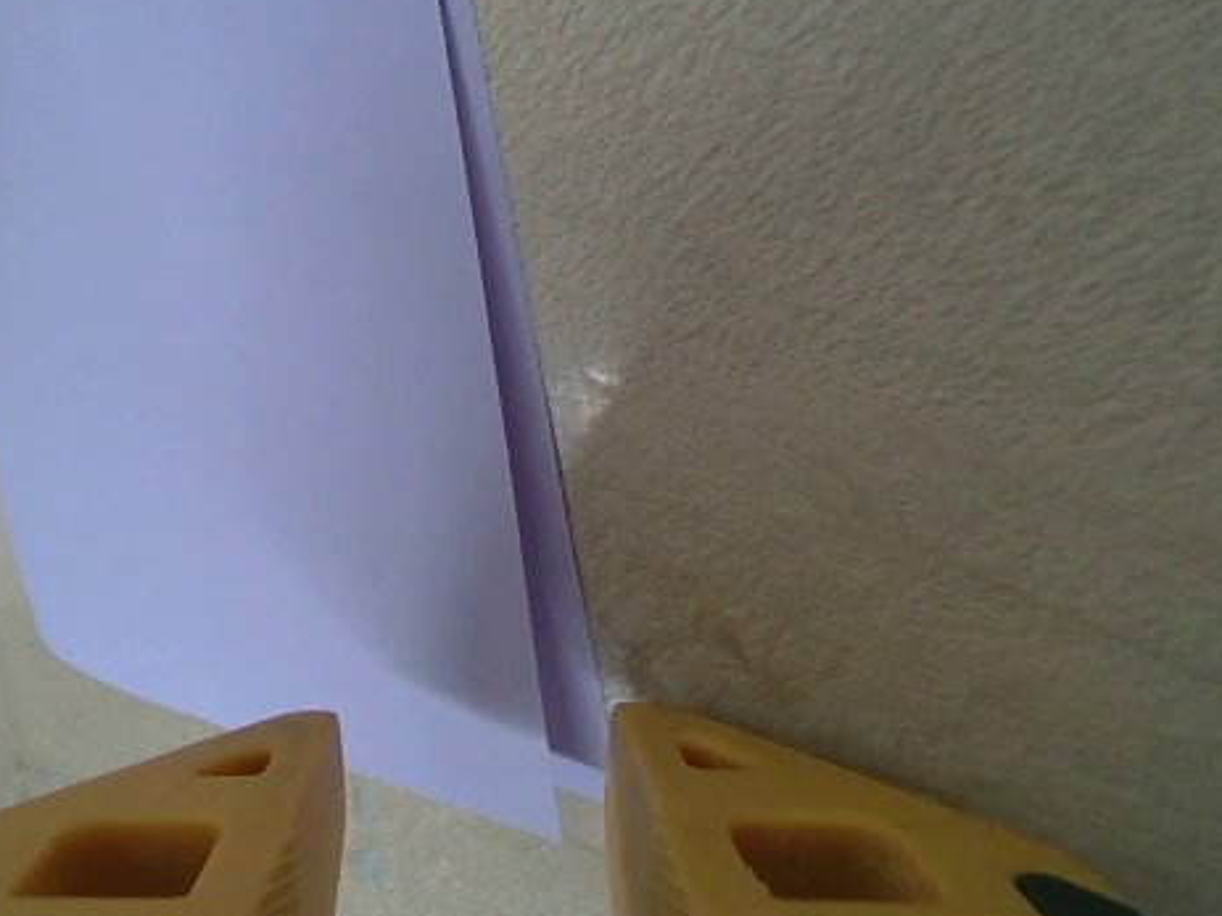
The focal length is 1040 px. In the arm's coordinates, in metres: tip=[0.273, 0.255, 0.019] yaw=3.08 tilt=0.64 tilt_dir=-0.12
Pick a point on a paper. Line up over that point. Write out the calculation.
Paper: at (157, 43)
Where the gripper would land: (539, 695)
Error right in the picture ≈ -0.045 m
Error up in the picture ≈ 0.058 m
Picture right, in the arm's axes = (cos(yaw), sin(yaw)) = (cos(3.08), sin(3.08)) = (-0.998, 0.062)
Picture up, in the arm's axes = (-sin(yaw), cos(yaw)) = (-0.062, -0.998)
Move = error right × picture right + error up × picture up = -0.045 × (-0.998, 0.062) + 0.058 × (-0.062, -0.998) = (0.041, -0.061) m
Goal = tip + move = (0.273, 0.255) + (0.041, -0.061) = (0.314, 0.194) m
Distance to move = √(0.041² + (-0.061)²) = 0.073 m
Lined up to begin with (within 0.02 m)? 0.073 ≥ 0.02, so no
